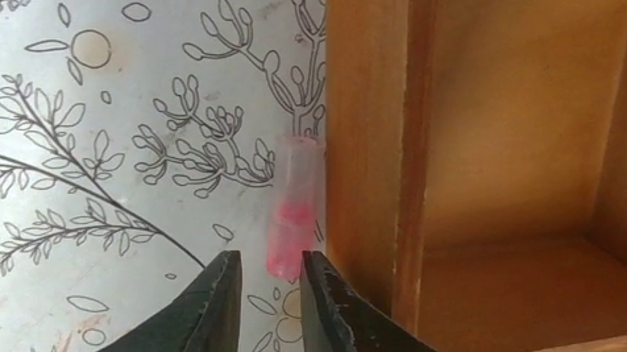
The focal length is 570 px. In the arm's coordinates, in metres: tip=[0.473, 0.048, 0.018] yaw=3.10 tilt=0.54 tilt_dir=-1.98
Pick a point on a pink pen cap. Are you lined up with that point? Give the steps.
Pink pen cap: pixel (300, 149)
Where the gripper would land: (260, 236)
Gap right in the picture ~ 0.011 m
Gap up in the picture ~ 0.025 m
Picture right, in the arm's axes = (cos(yaw), sin(yaw)) = (cos(3.10), sin(3.10)) = (-0.999, 0.042)
Picture up, in the arm's axes = (-sin(yaw), cos(yaw)) = (-0.042, -0.999)
Move = gap right * picture right + gap up * picture up = 0.011 * (-0.999, 0.042) + 0.025 * (-0.042, -0.999) = (-0.012, -0.025) m
Goal = tip + move = (0.473, 0.048) + (-0.012, -0.025) = (0.461, 0.023) m
Distance to move = sqrt((-0.012)**2 + (-0.025)**2) = 0.028 m
Lined up (within 0.02 m)? 0.028 >= 0.02, so no
